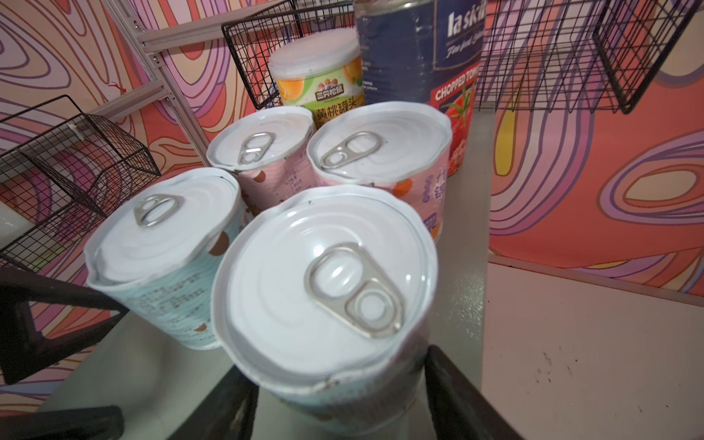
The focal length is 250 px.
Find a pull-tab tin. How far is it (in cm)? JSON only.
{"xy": [377, 323], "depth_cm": 6.6}
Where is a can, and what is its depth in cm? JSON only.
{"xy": [155, 249], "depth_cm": 10.9}
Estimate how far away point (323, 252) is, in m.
0.09
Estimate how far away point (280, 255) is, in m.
0.09
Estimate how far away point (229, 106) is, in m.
0.61
